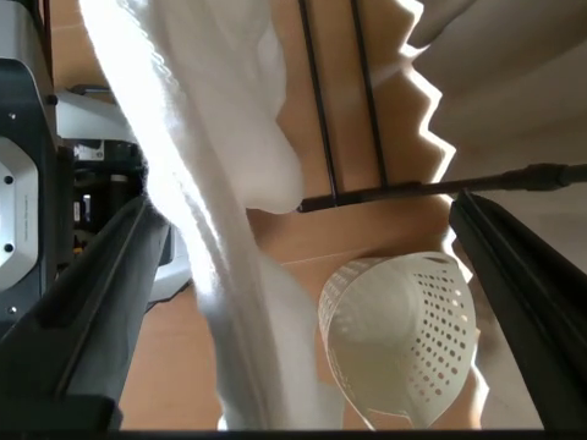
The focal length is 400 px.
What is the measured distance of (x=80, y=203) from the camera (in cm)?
92.5

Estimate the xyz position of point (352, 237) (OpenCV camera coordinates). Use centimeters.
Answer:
(18.2, 5.5, 123.9)

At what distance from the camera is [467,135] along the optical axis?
3.586 feet

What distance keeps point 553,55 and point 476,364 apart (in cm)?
89.9

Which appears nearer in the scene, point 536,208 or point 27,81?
point 27,81

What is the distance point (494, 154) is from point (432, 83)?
347 mm

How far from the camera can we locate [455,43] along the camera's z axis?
105.3 centimetres

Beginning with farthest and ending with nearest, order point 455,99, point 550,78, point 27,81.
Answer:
point 455,99, point 550,78, point 27,81

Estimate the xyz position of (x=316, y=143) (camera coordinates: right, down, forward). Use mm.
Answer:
(67, -231, 1207)

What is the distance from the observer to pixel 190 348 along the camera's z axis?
3.996ft

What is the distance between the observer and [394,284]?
1.25 m

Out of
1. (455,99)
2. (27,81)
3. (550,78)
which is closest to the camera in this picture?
(27,81)

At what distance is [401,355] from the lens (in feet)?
3.87

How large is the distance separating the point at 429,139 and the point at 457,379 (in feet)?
2.30

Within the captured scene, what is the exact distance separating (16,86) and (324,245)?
97.0 cm

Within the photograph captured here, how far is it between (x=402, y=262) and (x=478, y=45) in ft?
1.96

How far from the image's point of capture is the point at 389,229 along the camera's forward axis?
1.25m

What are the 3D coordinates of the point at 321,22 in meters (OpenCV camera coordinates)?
(0.081, -0.592, 1.188)

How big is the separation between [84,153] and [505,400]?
4.186ft

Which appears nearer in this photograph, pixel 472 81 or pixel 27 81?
pixel 27 81

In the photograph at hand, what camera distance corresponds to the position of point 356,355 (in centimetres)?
117.6

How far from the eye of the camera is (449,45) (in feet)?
3.56

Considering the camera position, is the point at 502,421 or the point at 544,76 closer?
the point at 544,76
